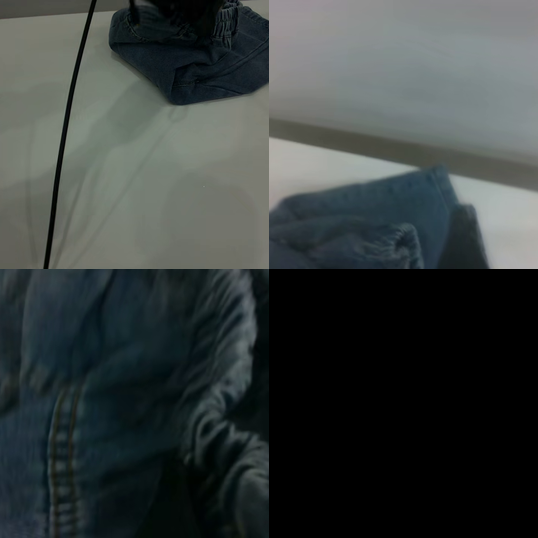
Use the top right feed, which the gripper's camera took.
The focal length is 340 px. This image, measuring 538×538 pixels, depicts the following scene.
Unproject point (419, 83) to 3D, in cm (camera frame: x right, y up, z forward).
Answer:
(2.3, 7.2, 48.0)

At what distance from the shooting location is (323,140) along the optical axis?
2.107ft

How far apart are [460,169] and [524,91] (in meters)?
0.199

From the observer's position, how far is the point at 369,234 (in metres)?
0.491

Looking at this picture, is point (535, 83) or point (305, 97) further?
point (305, 97)

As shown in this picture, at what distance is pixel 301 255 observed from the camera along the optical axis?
0.462 m

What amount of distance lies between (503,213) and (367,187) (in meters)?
0.205

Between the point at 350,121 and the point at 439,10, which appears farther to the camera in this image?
the point at 350,121

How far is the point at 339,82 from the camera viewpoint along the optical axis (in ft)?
1.726

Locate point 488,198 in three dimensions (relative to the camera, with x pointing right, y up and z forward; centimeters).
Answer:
(12.6, -9.6, 50.4)

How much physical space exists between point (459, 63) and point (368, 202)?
24.6 centimetres

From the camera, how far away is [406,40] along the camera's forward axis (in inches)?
16.51

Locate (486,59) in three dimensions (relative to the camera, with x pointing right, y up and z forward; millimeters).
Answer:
(101, 92, 415)

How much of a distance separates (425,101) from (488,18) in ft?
0.564

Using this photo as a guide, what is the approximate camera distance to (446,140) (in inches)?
23.19

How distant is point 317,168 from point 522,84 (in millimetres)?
334

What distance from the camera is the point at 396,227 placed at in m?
0.497

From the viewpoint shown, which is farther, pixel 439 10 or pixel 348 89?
pixel 348 89

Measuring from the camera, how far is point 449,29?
1.286 ft

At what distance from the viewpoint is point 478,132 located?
54.5 centimetres

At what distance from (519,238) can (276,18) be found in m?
0.440
